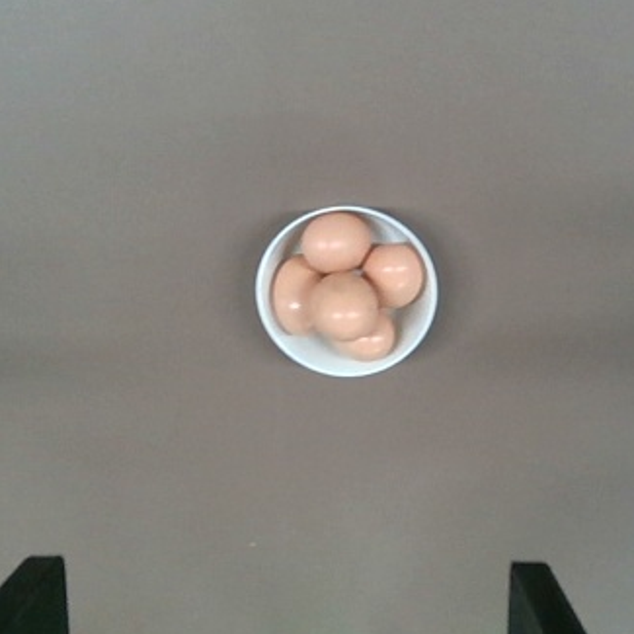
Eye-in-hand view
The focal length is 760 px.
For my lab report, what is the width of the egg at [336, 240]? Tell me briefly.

4.4 cm

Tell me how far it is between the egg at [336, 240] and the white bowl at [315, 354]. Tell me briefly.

Estimated: 8.5 cm.

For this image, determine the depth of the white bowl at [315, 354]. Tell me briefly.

Approximately 52.1 cm.

